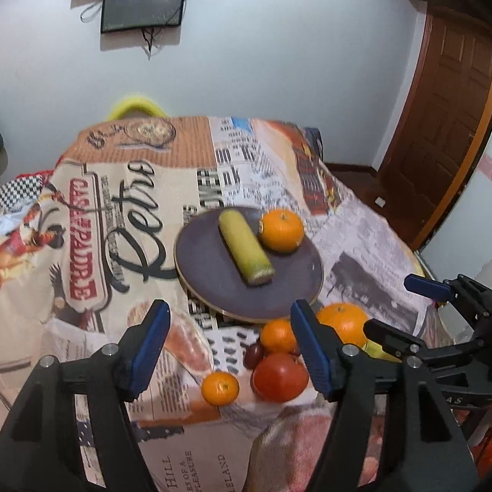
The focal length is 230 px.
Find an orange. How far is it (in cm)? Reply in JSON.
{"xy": [282, 229], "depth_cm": 30.0}
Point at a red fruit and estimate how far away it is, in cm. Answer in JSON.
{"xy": [280, 378], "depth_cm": 17.0}
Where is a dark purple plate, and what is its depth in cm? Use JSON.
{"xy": [206, 267], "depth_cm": 28.3}
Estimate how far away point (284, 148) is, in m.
0.508
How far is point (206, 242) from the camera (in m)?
0.309
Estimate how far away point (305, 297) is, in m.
0.265
